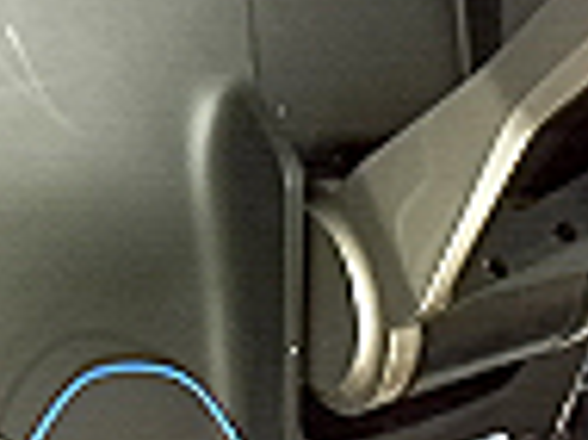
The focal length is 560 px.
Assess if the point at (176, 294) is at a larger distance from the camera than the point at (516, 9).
no
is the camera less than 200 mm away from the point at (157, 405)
no
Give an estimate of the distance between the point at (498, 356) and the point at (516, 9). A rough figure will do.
239 mm
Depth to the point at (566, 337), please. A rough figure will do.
325 mm
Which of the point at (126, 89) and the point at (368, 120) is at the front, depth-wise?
the point at (126, 89)
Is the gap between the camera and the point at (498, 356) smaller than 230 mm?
no
